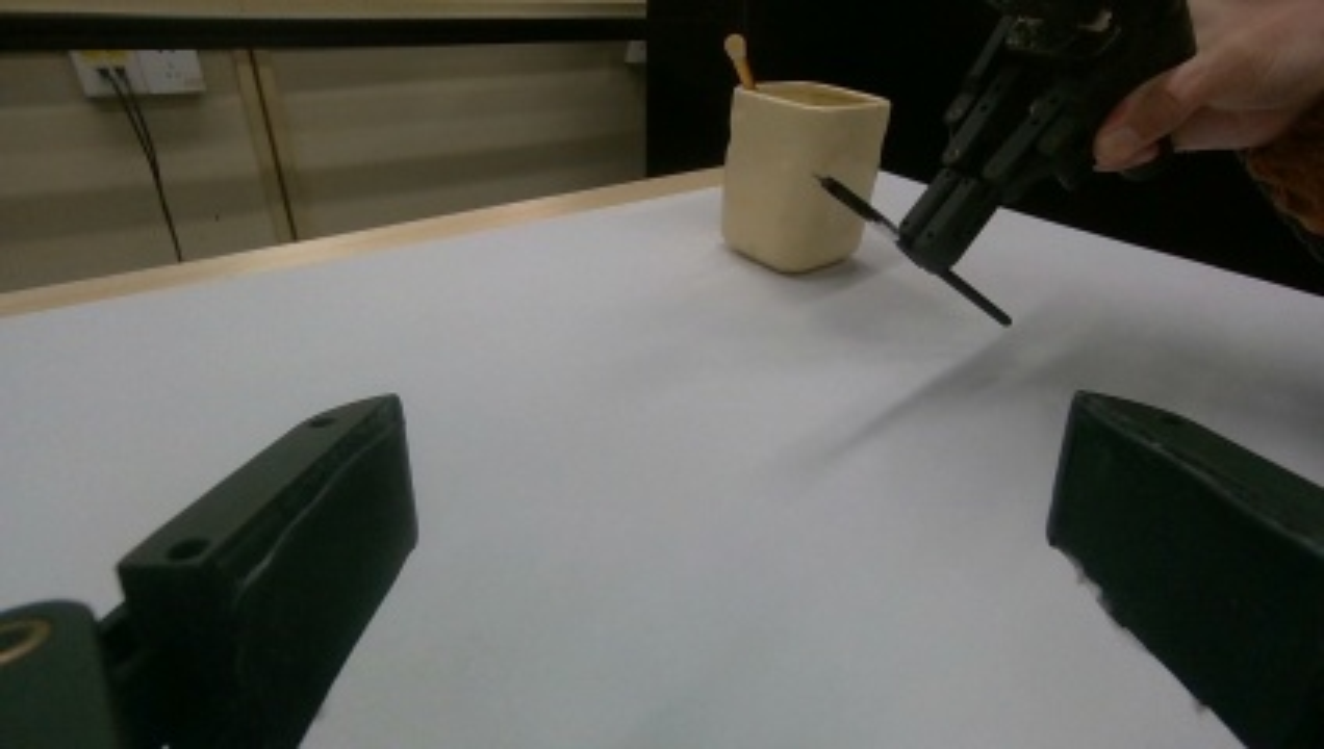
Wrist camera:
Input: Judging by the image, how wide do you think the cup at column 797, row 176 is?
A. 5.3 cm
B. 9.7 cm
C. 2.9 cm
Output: B. 9.7 cm
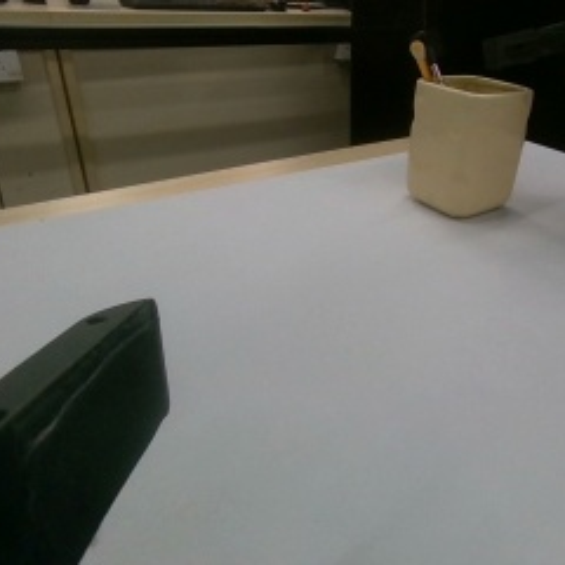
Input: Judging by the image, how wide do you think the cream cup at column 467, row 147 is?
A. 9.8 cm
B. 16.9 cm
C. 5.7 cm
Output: A. 9.8 cm
